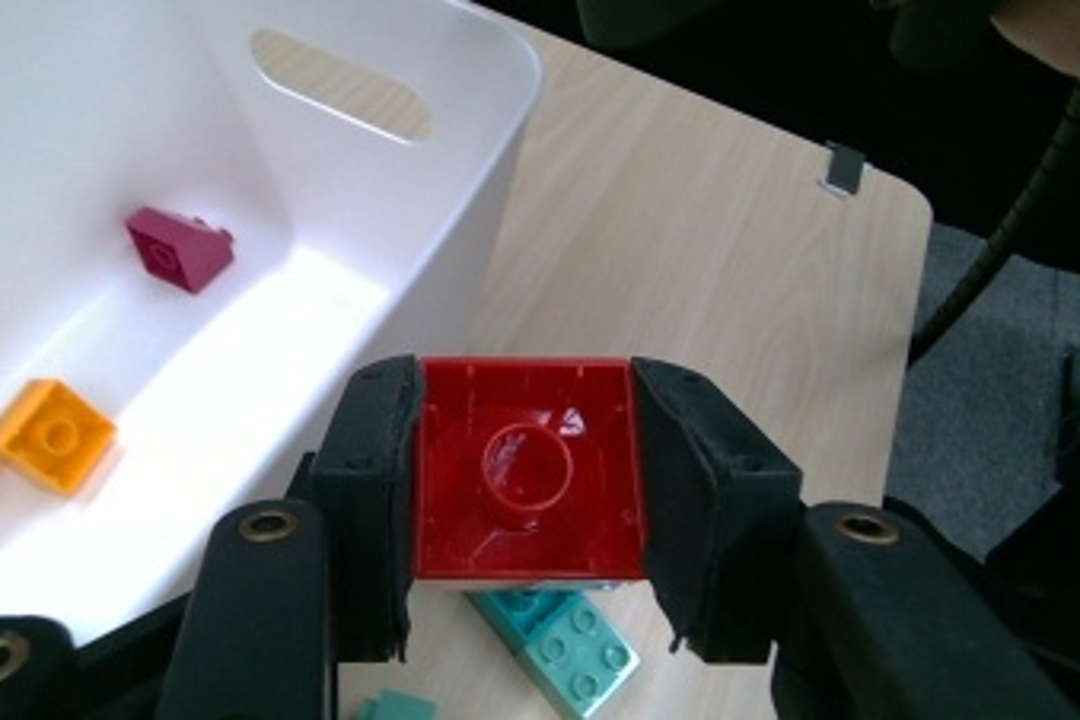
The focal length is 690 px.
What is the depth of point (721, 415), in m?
0.075
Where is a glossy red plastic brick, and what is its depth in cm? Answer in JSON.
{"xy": [555, 406], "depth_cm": 9.4}
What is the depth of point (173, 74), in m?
0.292
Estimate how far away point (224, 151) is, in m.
0.327
